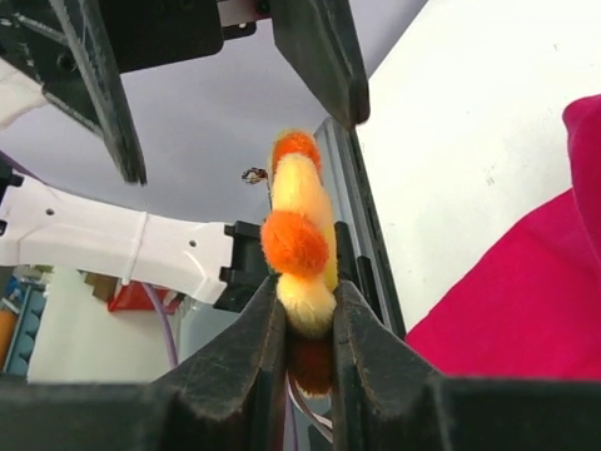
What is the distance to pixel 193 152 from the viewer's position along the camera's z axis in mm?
796

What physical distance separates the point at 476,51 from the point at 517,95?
0.092 m

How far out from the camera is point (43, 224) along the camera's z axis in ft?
1.486

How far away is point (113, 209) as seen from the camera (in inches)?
19.03

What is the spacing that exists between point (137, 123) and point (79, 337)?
213.5 cm

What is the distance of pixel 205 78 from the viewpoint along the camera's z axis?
706mm

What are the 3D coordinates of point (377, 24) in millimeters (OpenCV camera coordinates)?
(96, -249, 667)

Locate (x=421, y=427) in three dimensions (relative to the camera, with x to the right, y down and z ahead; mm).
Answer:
(8, 14, 37)

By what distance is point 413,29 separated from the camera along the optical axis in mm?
635

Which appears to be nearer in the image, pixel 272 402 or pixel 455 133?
pixel 272 402

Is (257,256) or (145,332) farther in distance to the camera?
(145,332)

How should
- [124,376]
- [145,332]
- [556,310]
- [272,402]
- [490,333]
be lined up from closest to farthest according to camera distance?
[272,402]
[556,310]
[490,333]
[124,376]
[145,332]

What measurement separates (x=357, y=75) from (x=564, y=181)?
1.032ft

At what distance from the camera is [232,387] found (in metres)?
0.075

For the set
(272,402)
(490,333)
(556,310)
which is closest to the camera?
(272,402)

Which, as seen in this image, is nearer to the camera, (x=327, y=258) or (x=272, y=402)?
(x=272, y=402)

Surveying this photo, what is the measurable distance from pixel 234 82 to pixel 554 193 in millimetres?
454

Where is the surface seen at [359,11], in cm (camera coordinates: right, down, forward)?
(7.3, -25.9, 65.5)

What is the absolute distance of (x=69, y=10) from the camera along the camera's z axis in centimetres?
12.1

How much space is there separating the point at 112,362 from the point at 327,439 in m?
2.274

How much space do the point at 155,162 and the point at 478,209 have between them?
50.9 centimetres

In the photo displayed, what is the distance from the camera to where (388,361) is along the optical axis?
86 millimetres

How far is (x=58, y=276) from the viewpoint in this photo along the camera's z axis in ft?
9.134
